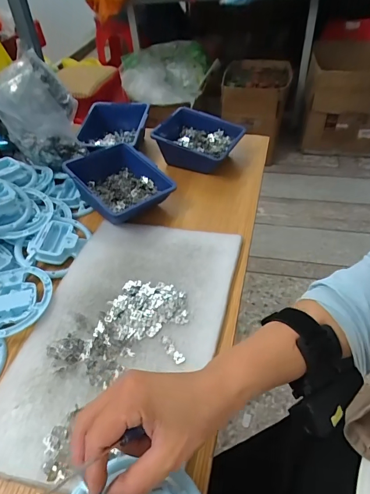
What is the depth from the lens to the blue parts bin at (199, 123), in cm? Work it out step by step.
Edges: (154, 128), (228, 154)
Real span across the view ≈ 14.4 cm
Span in the image = √((228 − 154)² + (154 − 128)²) = 78 px
Focal length ≈ 350 px
Distance from the camera = focal length × real span ÷ span in the image = 350 × 14.4 ÷ 78 = 64.6 cm
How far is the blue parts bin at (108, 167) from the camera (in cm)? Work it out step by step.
Edges: (84, 200), (149, 159)
Real span across the view ≈ 12.1 cm
Span in the image = √((149 − 84)² + (200 − 159)²) = 77 px
Distance from the camera = focal length × real span ÷ span in the image = 350 × 12.1 ÷ 77 = 55.0 cm
